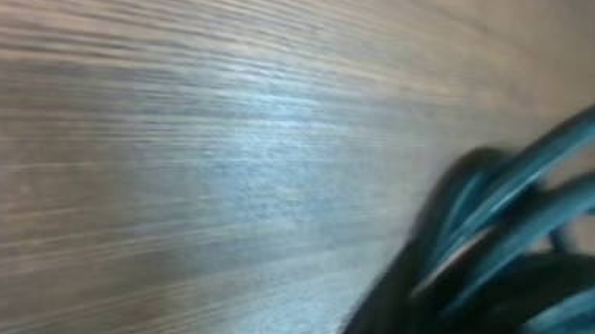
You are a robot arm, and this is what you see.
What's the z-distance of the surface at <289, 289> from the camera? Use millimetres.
It's roughly 243 millimetres from the lens.
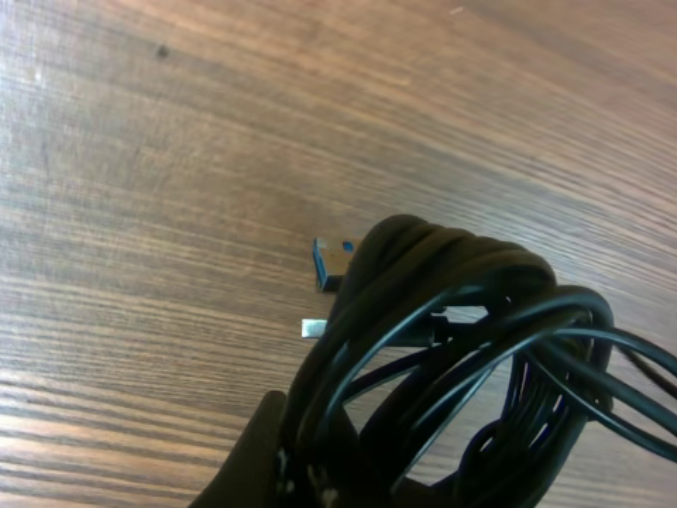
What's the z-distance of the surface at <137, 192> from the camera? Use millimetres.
It's roughly 147 millimetres from the lens.
